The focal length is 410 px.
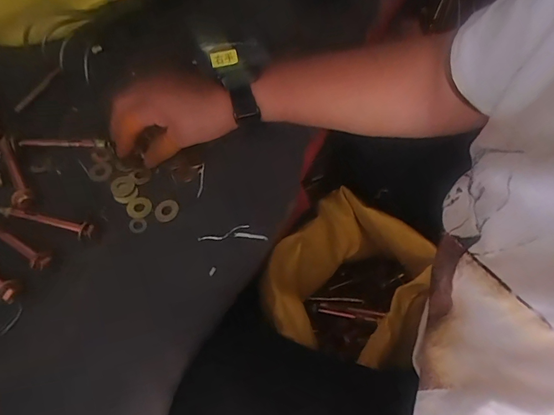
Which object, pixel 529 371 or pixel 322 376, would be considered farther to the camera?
pixel 322 376

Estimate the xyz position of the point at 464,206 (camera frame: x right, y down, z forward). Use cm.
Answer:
(15.7, -0.1, 34.3)

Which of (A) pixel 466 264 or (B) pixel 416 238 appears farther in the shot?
(B) pixel 416 238

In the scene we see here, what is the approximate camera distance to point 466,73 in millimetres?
356

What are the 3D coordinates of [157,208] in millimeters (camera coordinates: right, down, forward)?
(-118, 1, 403)

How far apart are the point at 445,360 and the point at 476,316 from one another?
5.0 cm

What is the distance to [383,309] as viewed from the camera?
59.8 centimetres

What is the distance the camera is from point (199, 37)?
29.78 inches

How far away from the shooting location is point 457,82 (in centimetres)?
36.7

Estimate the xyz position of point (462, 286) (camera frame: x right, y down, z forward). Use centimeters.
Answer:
(13.5, 5.8, 29.7)

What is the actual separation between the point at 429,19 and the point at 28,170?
1.09 metres

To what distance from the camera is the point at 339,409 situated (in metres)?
0.39

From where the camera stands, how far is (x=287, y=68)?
389mm

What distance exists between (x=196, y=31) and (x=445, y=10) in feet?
2.52

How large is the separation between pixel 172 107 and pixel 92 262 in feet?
0.53

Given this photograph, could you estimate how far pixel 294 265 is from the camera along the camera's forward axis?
0.53 metres

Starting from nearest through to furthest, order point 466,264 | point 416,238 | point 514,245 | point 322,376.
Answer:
point 514,245
point 466,264
point 322,376
point 416,238

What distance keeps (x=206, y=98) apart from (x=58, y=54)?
0.31 meters

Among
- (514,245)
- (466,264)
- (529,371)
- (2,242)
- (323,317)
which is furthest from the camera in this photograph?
(323,317)

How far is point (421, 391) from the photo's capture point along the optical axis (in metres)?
0.32

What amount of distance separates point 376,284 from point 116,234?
1.268 feet

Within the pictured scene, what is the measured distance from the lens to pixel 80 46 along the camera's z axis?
1.784ft
